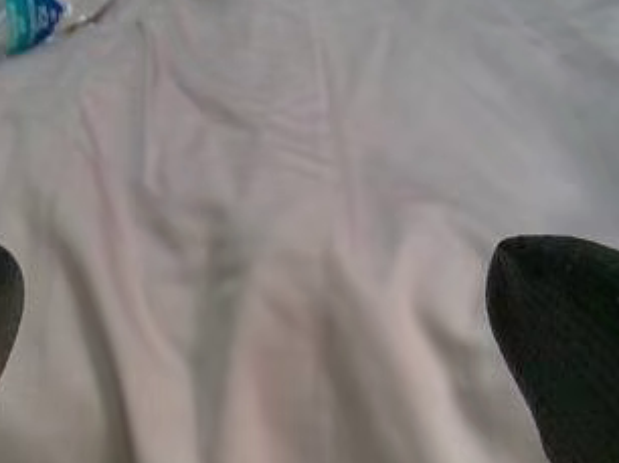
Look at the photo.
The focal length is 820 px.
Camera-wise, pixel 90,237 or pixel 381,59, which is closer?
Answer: pixel 90,237
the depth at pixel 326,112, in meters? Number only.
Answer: 0.348
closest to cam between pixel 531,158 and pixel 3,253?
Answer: pixel 3,253
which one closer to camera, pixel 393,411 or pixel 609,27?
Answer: pixel 393,411
